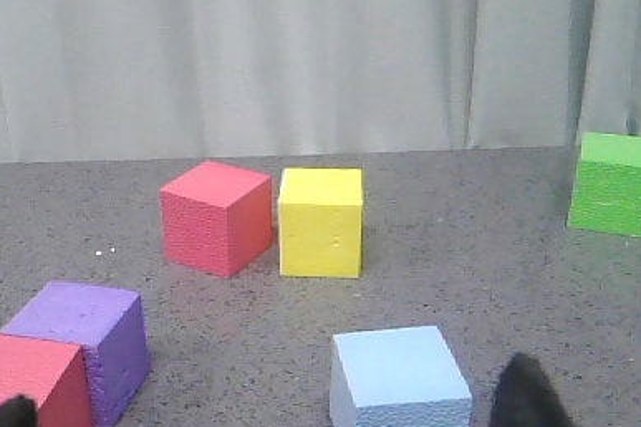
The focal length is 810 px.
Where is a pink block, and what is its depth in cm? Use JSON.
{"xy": [217, 204], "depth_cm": 57.6}
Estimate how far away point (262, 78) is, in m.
0.76
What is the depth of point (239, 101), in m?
0.78
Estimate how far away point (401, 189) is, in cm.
73.0
